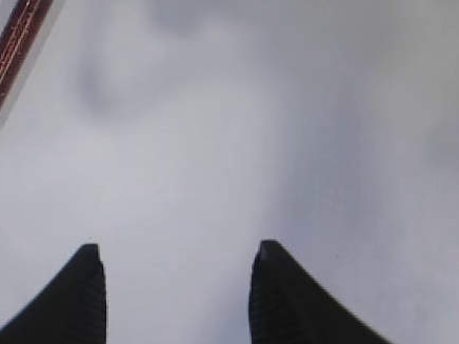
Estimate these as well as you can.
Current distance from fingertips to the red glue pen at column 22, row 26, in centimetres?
I estimate 16.7 centimetres.

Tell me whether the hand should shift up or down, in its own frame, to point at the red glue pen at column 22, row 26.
The gripper should go up.

